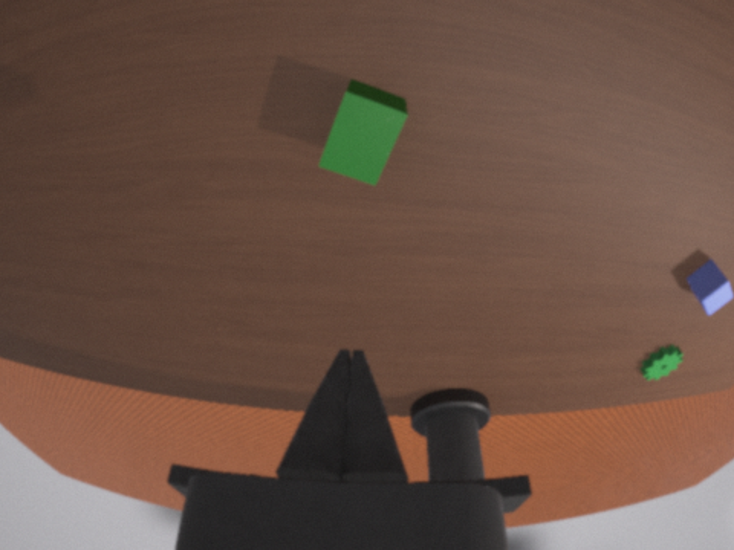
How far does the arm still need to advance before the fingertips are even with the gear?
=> Moving straight along its axis, the tool tip reaches the level of the gear after 137 mm.
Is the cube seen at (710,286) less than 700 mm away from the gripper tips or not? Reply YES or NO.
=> YES
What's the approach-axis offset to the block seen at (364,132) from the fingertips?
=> The approach-axis offset between the TCP and the block seen at (364,132) is 117 mm.
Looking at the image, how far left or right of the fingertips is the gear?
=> The left/right displacement of the gear relative to the tool tip is 316 mm right.
